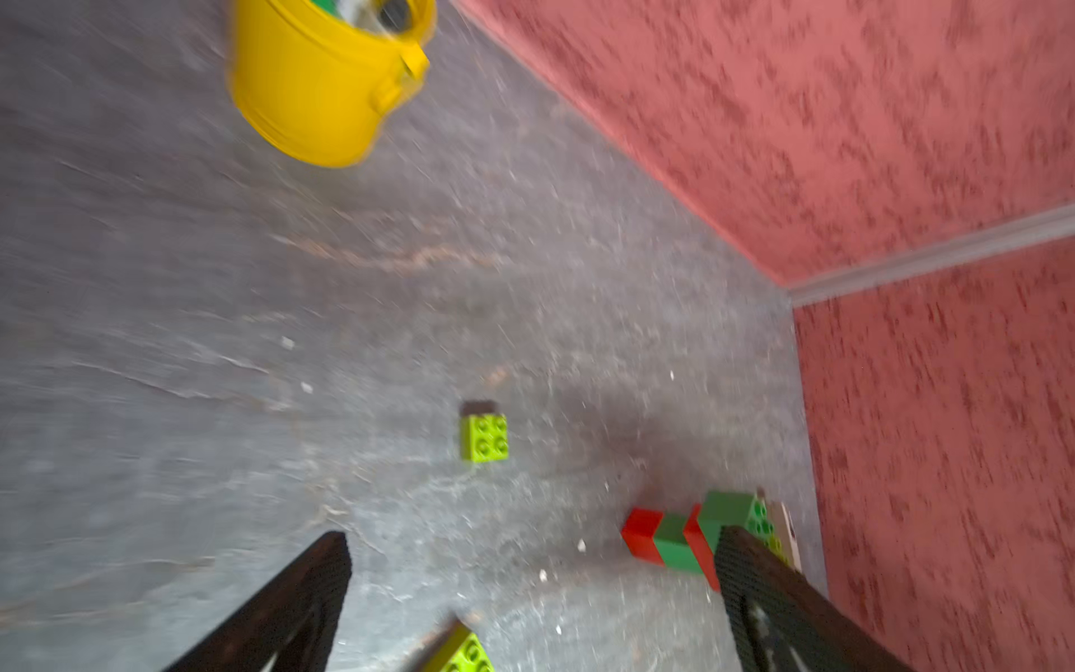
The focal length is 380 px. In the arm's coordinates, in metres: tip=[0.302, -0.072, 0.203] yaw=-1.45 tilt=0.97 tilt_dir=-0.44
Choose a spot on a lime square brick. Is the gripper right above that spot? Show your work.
Lime square brick: pixel (483, 430)
Going straight down, the gripper lands at: (348, 493)
Gap right in the picture ~ 0.085 m
Gap up in the picture ~ 0.039 m
Picture right, in the arm's axes = (cos(yaw), sin(yaw)) = (cos(-1.45), sin(-1.45)) = (0.121, -0.993)
Picture up, in the arm's axes = (-sin(yaw), cos(yaw)) = (0.993, 0.121)
Move = gap right * picture right + gap up * picture up = 0.085 * (0.121, -0.993) + 0.039 * (0.993, 0.121) = (0.049, -0.080) m
Target = tip + move = (0.302, -0.072) + (0.049, -0.080) = (0.351, -0.152) m
Distance to move = sqrt(0.049**2 + (-0.080)**2) = 0.094 m
Lined up (within 0.02 m)? 0.094 >= 0.02, so no
